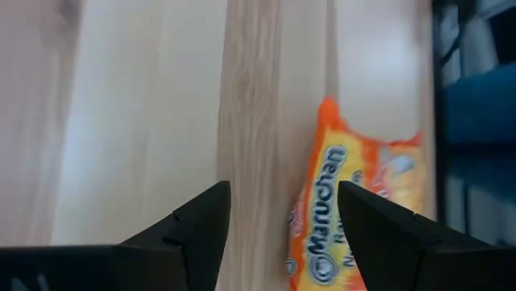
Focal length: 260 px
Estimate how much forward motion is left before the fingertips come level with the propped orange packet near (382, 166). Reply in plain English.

It's 79 millimeters.

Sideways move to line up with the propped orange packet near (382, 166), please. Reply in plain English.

Approximately 79 millimeters right.

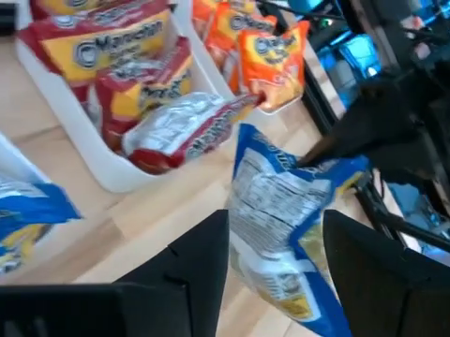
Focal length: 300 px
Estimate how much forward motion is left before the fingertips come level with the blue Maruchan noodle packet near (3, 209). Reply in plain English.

It's 34 millimeters.

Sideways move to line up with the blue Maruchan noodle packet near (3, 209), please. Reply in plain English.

Approximately 130 millimeters left.

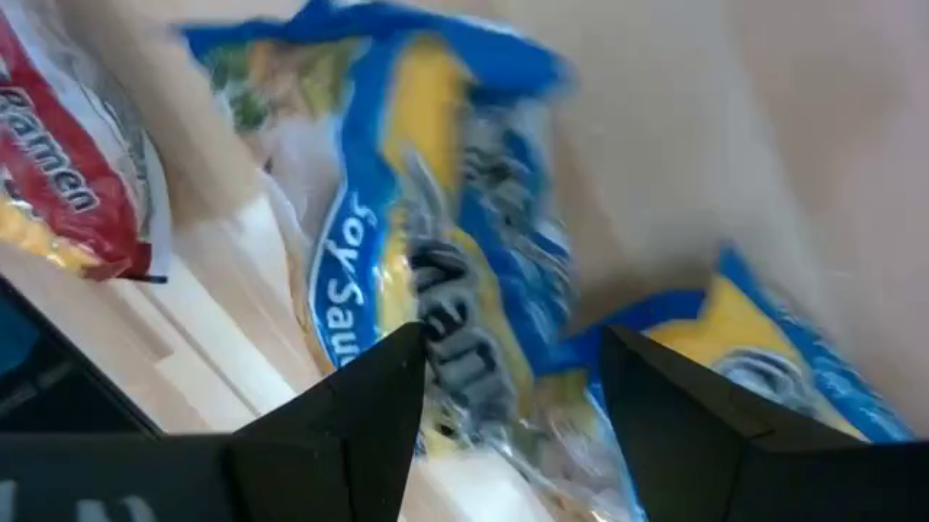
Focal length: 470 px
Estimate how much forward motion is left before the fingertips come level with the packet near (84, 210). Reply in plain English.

It's 36 millimeters.

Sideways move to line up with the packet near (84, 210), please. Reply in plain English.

Approximately 123 millimeters left.

